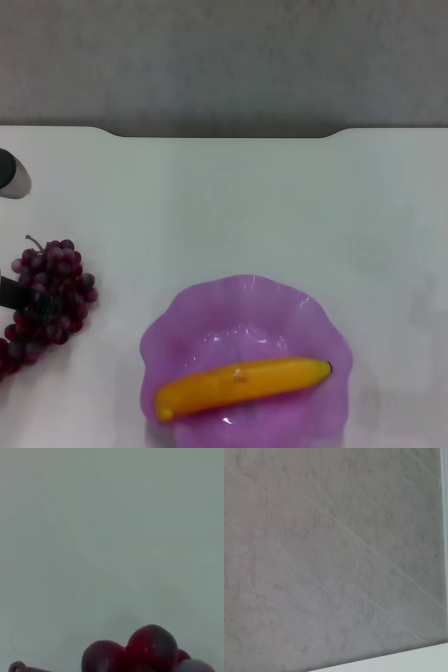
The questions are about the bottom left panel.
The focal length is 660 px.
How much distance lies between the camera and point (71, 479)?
30.7 centimetres

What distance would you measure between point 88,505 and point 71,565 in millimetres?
32

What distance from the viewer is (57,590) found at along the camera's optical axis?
278mm

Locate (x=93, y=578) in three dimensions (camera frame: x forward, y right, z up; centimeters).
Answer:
(28.0, -0.8, -0.8)

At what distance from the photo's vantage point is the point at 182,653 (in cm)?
23.7

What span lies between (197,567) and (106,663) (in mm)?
76

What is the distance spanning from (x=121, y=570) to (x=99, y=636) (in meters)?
0.032

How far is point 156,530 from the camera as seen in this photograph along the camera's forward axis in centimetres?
29.1

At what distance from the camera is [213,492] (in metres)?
0.299

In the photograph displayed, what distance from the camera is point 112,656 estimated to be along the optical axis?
22.5 cm

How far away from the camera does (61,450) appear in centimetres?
31.6

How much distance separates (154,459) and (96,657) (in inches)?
4.67

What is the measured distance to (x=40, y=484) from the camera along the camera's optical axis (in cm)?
30.6

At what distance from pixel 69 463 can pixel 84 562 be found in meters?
0.054

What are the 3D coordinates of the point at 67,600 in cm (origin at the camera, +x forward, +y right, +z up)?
(27.5, -1.9, -1.7)

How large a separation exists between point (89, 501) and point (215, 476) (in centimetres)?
5.9

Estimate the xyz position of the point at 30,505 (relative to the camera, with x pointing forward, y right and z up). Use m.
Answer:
(0.301, -0.037, 0.025)

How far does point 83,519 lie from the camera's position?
0.296m
